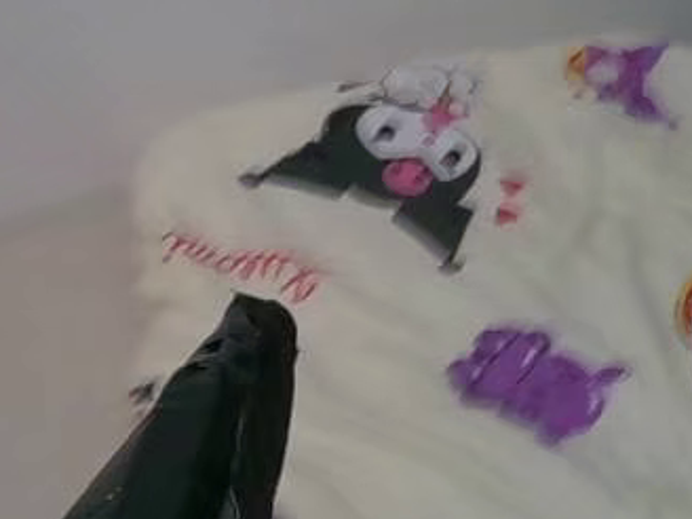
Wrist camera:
**Question:** Estimate depth: the point at <612, 93>. (in cm) Leave out the unit.
**Answer:** 82.9

**Question:** So how far is the point at <482, 81> from the point at <479, 376>? (in cm) Leave out the unit.
**Answer:** 37.5

**Question:** the point at <640, 330> vs the point at <482, 81>, which is further away
**Answer:** point at <482, 81>

**Question:** Distance of the point at <642, 250> from the lens? (in cm) Leave out the unit.
**Answer:** 67.2

